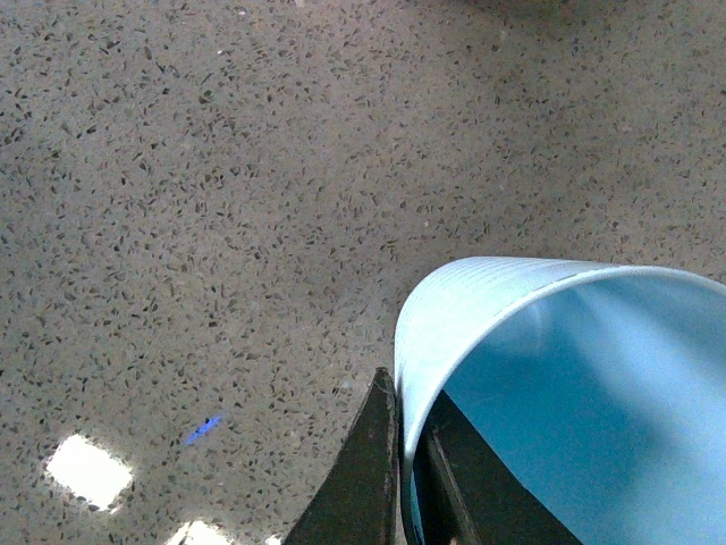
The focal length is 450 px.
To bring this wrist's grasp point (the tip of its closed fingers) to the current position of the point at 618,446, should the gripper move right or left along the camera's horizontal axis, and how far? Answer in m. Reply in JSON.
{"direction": "right", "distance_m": 0.061}

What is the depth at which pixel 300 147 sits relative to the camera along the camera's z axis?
160 mm

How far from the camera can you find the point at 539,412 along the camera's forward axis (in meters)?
0.144

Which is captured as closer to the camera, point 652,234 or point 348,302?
point 348,302

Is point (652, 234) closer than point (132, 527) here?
No

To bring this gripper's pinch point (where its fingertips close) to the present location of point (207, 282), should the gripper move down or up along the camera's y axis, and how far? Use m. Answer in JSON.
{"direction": "up", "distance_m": 0.021}

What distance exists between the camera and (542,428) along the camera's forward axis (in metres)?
0.139

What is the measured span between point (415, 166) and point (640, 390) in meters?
0.101

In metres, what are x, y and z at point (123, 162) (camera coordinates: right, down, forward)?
(-0.080, -0.038, 0.150)

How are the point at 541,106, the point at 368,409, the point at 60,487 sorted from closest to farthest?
the point at 368,409 → the point at 60,487 → the point at 541,106

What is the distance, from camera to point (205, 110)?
15.4 centimetres

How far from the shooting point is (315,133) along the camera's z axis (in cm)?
16.1

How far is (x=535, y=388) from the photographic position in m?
0.152

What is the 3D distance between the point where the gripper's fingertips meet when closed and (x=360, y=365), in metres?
0.064

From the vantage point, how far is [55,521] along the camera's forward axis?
0.146m

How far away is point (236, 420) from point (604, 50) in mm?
200

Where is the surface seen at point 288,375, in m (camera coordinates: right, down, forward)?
(-0.026, 0.034, 0.159)

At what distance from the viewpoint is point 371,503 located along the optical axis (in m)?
0.062

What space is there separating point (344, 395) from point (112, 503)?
0.277 feet

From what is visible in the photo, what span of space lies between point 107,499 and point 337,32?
18.0 cm

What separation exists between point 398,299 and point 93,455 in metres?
0.115

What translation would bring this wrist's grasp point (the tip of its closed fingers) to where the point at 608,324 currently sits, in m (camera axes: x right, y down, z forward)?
(0.061, -0.009, 0.026)

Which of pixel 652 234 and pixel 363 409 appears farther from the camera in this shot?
pixel 652 234

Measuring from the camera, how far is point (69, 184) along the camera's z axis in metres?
0.147

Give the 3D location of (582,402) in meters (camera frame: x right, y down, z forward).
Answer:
(0.066, 0.037, 0.135)

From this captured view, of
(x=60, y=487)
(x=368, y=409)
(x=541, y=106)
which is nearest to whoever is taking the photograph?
(x=368, y=409)

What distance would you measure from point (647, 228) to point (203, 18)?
186 mm
